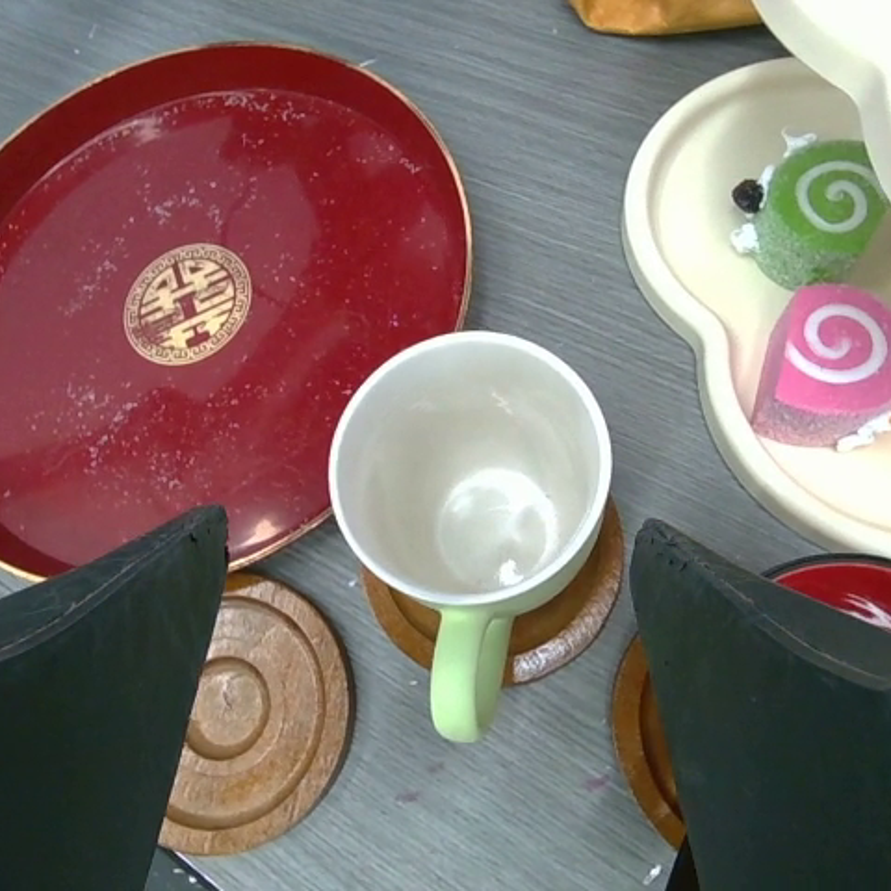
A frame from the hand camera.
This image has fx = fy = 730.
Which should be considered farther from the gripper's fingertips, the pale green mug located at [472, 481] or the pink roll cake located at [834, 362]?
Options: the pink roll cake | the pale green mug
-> the pink roll cake
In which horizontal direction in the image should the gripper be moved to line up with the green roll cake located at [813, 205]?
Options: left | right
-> right
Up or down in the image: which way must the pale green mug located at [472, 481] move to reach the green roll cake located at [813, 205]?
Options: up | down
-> up
